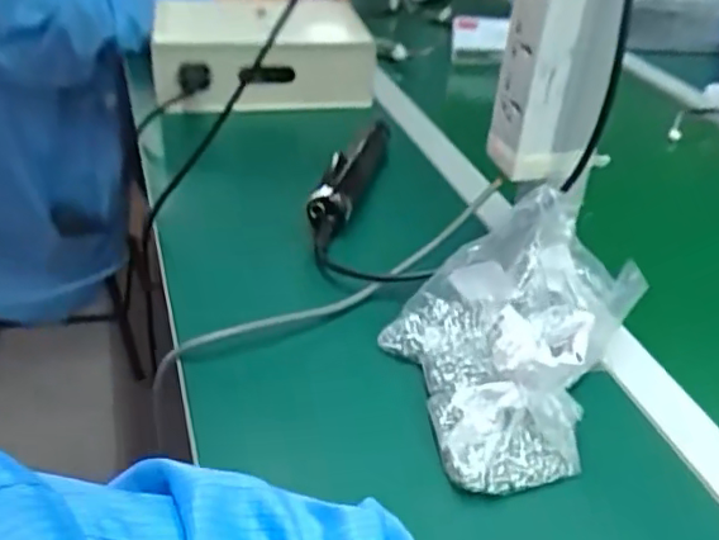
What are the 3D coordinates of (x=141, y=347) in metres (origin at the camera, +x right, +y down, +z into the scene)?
(-0.494, 0.177, 1.665)

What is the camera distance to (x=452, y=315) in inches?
21.46

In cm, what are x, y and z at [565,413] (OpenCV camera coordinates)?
(13.3, 9.3, 46.1)

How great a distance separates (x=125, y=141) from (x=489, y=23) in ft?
2.125

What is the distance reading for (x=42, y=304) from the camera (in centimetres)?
149.0

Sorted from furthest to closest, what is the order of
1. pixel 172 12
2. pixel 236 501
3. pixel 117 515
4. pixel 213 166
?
pixel 172 12
pixel 213 166
pixel 236 501
pixel 117 515

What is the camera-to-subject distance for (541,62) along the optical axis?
20.32 inches

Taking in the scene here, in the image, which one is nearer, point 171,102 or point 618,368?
point 618,368

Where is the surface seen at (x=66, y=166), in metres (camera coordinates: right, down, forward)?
(-0.530, -0.187, 1.336)

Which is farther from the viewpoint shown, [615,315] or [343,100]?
[343,100]

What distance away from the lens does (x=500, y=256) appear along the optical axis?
57.0 centimetres

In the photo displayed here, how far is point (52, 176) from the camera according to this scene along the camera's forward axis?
4.446 ft

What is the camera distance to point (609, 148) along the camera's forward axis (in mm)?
953

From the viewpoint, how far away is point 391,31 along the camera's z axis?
1341mm

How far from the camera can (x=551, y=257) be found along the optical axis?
0.555 m

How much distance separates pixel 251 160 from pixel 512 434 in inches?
17.51

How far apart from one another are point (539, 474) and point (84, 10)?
1002mm

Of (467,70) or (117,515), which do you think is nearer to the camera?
(117,515)

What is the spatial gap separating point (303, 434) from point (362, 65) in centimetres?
52.0

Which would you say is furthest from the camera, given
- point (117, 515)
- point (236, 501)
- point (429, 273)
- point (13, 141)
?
point (13, 141)

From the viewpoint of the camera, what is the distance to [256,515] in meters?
0.289

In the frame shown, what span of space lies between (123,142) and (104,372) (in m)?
0.675

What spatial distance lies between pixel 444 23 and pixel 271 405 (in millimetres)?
1010
